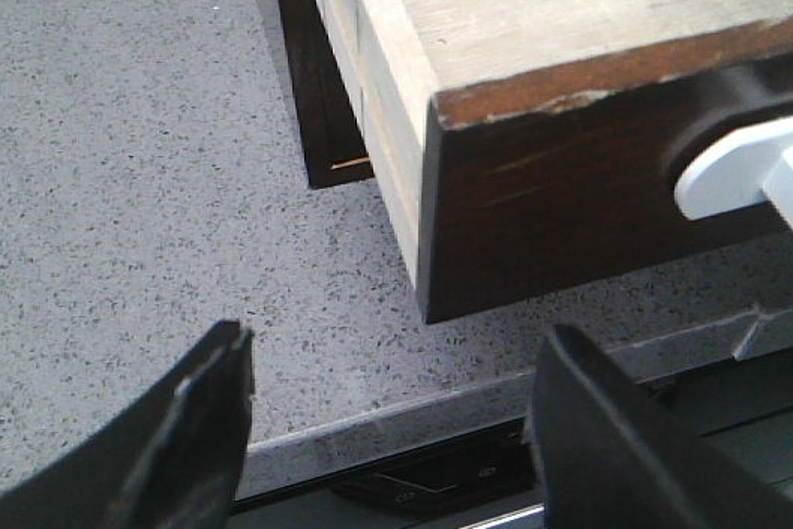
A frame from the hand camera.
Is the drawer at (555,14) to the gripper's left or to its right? right
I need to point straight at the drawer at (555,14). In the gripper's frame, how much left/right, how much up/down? right by 0.060 meters / up by 0.029 meters
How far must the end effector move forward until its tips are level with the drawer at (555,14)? approximately 0.169 meters
